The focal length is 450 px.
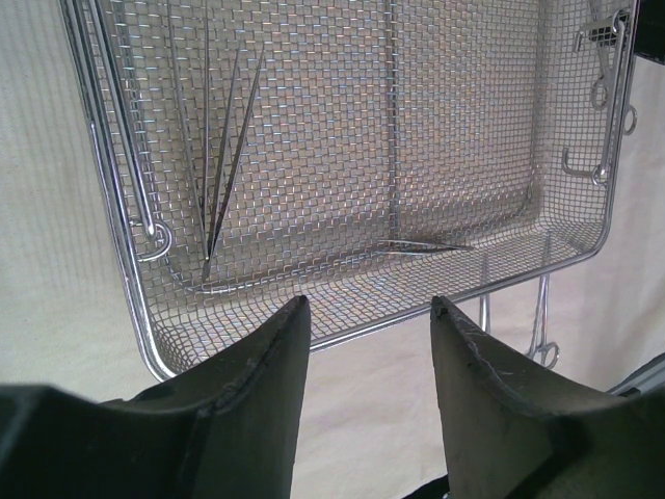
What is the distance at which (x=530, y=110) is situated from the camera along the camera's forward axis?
0.36 meters

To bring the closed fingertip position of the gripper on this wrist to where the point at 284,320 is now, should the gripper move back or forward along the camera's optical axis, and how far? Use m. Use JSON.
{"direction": "back", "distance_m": 0.031}

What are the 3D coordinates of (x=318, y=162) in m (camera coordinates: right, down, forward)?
(-0.008, -0.054, 0.282)

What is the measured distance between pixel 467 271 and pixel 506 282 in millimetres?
31

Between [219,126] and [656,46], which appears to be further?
[656,46]

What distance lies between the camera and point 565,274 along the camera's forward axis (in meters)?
0.44

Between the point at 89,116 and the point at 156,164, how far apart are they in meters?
0.08

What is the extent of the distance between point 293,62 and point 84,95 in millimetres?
130

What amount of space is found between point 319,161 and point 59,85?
0.14m

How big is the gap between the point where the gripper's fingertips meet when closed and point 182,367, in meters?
0.11

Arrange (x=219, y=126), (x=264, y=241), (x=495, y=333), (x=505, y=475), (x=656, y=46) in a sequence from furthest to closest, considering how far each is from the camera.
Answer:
1. (x=495, y=333)
2. (x=656, y=46)
3. (x=264, y=241)
4. (x=219, y=126)
5. (x=505, y=475)

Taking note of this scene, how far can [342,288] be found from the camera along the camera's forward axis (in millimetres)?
305

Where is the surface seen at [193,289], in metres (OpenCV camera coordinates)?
(-0.079, 0.023, 0.264)

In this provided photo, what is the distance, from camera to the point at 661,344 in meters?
0.60

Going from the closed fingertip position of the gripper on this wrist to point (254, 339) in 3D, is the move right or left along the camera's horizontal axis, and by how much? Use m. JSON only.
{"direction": "left", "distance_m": 0.030}

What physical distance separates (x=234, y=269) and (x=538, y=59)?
0.29 metres

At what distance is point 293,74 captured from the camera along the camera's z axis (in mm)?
262

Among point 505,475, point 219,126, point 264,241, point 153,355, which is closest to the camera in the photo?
point 505,475

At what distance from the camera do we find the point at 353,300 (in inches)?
11.26

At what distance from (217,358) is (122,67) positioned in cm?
18.4

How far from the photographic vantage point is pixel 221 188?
257 mm

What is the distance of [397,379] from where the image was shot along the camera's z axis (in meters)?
0.36

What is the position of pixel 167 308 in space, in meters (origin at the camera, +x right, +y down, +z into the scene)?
(-0.091, 0.033, 0.259)

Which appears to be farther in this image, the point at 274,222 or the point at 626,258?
the point at 626,258

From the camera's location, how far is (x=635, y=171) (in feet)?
1.52

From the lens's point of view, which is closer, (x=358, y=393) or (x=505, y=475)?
(x=505, y=475)

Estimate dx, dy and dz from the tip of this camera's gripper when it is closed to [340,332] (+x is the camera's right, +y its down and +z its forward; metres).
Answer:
(-0.008, 0.026, 0.094)
